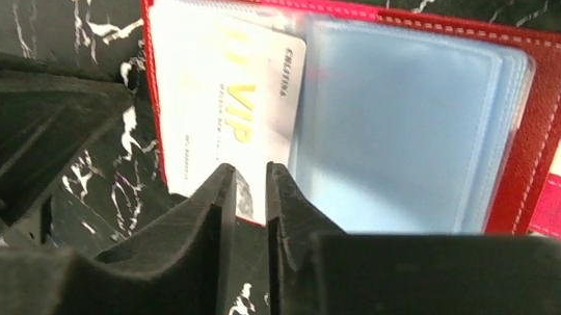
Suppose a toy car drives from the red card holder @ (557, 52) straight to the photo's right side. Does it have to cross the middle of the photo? no
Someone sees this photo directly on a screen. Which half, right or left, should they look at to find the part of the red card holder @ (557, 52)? right
